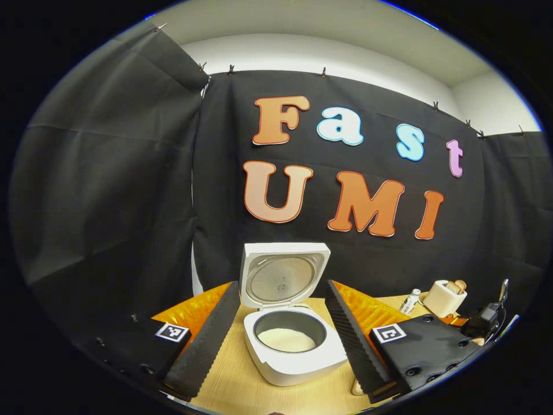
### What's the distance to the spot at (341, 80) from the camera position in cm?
71.8 cm

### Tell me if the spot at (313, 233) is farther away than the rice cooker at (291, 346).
yes

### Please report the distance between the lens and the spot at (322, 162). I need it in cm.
78.9 cm

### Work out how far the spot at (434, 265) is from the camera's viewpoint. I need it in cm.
73.8 cm

